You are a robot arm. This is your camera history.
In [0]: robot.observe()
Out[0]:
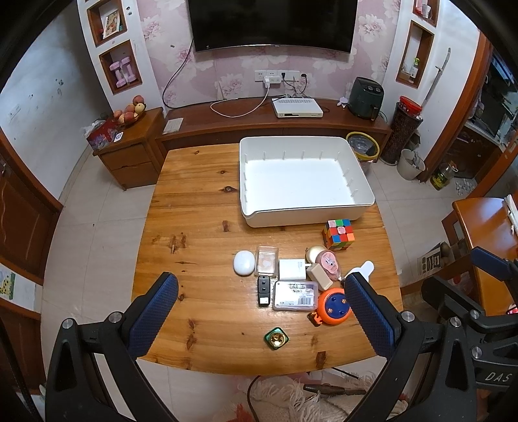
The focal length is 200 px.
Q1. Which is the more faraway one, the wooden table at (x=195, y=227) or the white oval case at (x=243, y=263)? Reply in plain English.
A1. Of the wooden table at (x=195, y=227) and the white oval case at (x=243, y=263), the camera is farther from the wooden table.

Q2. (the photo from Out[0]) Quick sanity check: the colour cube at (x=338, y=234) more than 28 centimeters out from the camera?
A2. Yes.

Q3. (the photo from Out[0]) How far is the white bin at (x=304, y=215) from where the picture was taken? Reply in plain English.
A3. From where the picture was taken, the white bin at (x=304, y=215) is about 43.9 centimeters away.

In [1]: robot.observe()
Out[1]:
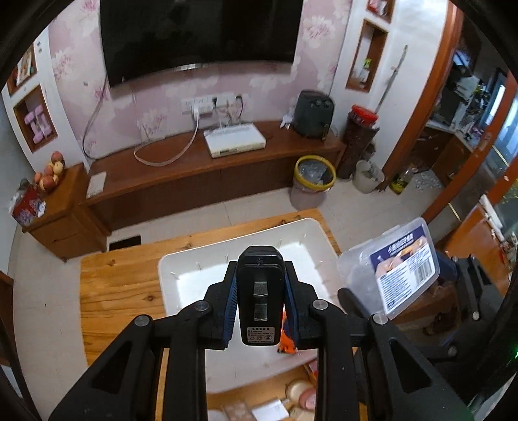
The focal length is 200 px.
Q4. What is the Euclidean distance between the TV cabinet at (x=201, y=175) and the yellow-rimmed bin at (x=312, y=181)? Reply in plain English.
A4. The distance of the TV cabinet at (x=201, y=175) from the yellow-rimmed bin at (x=312, y=181) is about 64.8 centimeters.

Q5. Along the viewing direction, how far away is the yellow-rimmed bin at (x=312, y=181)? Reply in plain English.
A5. Looking through the camera, the yellow-rimmed bin at (x=312, y=181) is about 115.7 centimeters away.

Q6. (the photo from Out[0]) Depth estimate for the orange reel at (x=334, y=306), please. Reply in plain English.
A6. Measured from the camera, the orange reel at (x=334, y=306) is 33.4 centimeters away.

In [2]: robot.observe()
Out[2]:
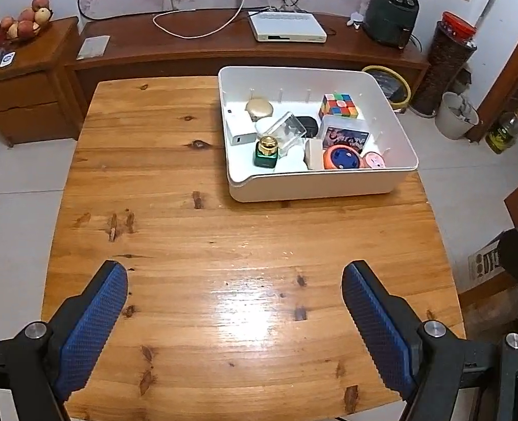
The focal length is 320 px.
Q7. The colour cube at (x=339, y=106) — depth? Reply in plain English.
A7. In camera coordinates, the colour cube at (x=339, y=106) has a depth of 54.5 centimeters.

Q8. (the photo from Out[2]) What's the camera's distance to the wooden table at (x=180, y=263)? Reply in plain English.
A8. The estimated depth of the wooden table at (x=180, y=263) from the camera is 42.9 centimeters.

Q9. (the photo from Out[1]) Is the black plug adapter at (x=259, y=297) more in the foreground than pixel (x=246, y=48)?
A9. Yes.

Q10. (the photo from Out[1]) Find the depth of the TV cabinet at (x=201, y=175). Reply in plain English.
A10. The TV cabinet at (x=201, y=175) is at a depth of 103.6 centimeters.

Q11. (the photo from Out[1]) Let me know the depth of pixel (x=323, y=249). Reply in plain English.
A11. Pixel (x=323, y=249) lies at roughly 38.1 centimeters from the camera.

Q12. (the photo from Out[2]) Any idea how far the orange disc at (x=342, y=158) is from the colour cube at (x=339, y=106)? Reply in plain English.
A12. The real-world distance between the orange disc at (x=342, y=158) and the colour cube at (x=339, y=106) is approximately 11.0 centimeters.

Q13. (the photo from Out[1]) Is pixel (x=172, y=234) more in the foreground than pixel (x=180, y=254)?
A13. No.

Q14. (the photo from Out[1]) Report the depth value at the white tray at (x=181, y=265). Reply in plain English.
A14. The distance from the camera to the white tray at (x=181, y=265) is 34.9 centimeters.

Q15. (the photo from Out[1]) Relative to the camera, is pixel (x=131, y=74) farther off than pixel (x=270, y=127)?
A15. No.

